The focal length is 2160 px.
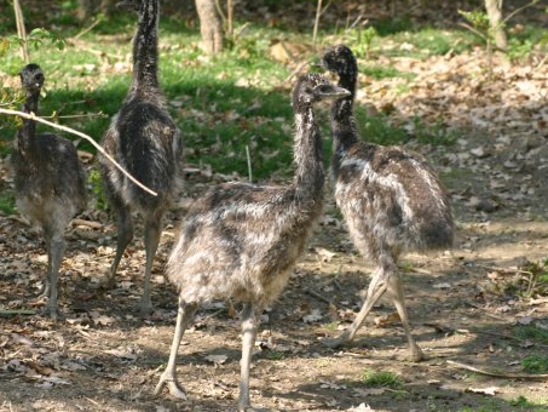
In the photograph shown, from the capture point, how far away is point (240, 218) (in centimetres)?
1523

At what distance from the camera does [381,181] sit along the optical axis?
17781 millimetres

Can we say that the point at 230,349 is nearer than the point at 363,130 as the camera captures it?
Yes

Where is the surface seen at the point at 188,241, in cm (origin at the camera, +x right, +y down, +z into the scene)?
(-62, 26, 1568)

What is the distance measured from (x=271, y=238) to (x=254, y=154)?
11.8 metres

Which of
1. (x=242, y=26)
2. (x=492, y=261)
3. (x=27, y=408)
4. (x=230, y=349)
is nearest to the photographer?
(x=27, y=408)

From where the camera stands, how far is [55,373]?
1552 centimetres

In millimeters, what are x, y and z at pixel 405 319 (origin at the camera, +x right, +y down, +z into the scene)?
(1068, 916, 17540)

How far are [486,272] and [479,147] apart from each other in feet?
21.7

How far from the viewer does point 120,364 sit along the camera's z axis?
16412 millimetres

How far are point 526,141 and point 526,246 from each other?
5299mm

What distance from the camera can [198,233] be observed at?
15549 mm

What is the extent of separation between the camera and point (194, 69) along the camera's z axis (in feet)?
102

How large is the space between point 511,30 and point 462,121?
8.36 m

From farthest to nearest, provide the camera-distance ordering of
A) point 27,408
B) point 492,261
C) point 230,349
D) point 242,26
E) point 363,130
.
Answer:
point 242,26 → point 363,130 → point 492,261 → point 230,349 → point 27,408

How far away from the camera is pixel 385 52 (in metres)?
35.3

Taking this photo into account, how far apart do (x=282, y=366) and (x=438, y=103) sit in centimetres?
1399

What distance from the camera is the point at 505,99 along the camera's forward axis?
30423 mm

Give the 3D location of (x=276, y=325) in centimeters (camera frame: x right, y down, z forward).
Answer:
(2, 104, 1882)

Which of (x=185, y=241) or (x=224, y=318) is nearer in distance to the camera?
(x=185, y=241)

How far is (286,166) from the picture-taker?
1031 inches

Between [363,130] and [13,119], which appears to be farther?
[363,130]

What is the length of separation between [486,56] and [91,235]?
12984 millimetres
